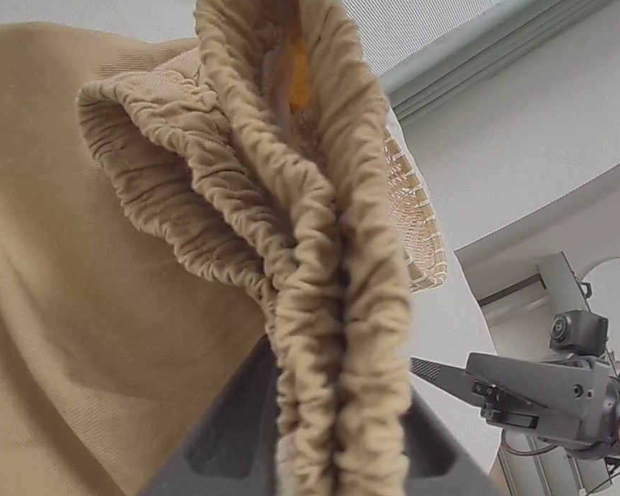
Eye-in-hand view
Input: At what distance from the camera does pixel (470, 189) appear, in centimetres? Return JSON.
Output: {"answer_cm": 179.4}
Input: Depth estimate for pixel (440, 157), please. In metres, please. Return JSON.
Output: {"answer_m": 1.843}
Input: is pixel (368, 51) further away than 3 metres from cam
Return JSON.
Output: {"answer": false}
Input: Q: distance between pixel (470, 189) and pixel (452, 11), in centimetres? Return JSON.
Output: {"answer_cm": 89.2}
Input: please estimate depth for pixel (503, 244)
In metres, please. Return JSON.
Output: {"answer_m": 2.118}
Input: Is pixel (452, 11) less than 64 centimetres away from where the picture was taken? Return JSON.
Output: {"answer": false}
